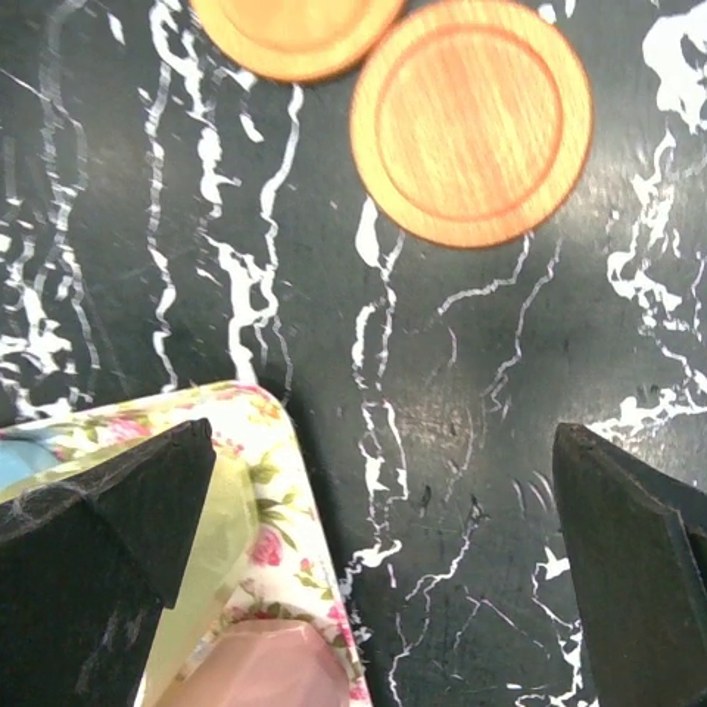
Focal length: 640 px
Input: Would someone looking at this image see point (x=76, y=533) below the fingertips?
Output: Yes.
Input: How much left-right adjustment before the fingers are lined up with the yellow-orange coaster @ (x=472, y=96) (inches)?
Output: 1.3 inches to the right or so.
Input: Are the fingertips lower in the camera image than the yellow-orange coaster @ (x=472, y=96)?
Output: Yes.
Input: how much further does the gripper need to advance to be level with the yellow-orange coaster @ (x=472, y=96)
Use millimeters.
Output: That'd be 142 millimeters.
